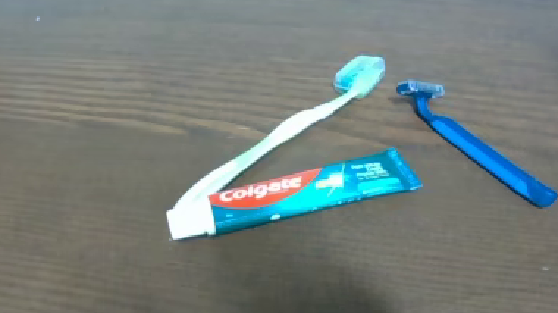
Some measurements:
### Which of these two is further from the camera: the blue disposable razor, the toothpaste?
Between the blue disposable razor and the toothpaste, the more distant from the lens is the blue disposable razor.

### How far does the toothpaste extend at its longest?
The span of the toothpaste along its longest direction is 14.4 cm.

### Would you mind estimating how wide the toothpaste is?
Edge to edge, the toothpaste spans 2.2 cm.

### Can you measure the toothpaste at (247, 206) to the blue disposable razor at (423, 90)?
As the crow flies, the toothpaste at (247, 206) to the blue disposable razor at (423, 90) is 15.1 cm.

